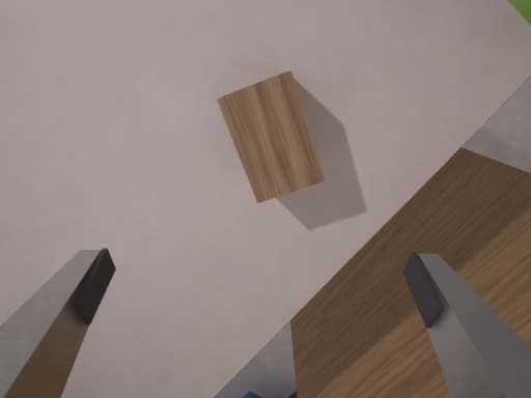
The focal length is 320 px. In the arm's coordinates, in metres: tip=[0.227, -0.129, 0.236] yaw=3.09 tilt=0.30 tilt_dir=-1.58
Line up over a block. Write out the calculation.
Block: pixel (272, 137)
Spot straight below the gripper: (264, 148)
Gap right in the picture: about 0.006 m
Gap up in the picture: about 0.009 m
Picture right, in the arm's axes = (cos(yaw), sin(yaw)) = (cos(3.09), sin(3.09)) = (-0.999, 0.052)
Picture up, in the arm's axes = (-sin(yaw), cos(yaw)) = (-0.052, -0.999)
Move = gap right * picture right + gap up * picture up = 0.006 * (-0.999, 0.052) + 0.009 * (-0.052, -0.999) = (-0.006, -0.009) m
Target = tip + move = (0.227, -0.129) + (-0.006, -0.009) = (0.221, -0.138) m
Length of the move = sqrt((-0.006)^2 + (-0.009)^2) = 0.011 m
Lined up before moving (within 0.02 m)? 0.011 < 0.02, so yes
